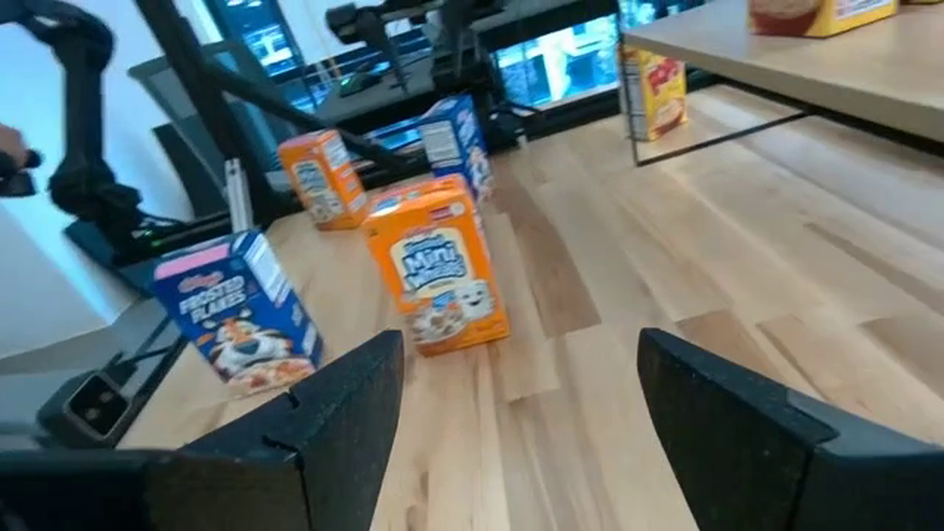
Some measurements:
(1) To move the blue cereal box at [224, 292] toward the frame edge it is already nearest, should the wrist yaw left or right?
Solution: right
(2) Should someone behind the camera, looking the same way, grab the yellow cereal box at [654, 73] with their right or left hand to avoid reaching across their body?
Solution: right
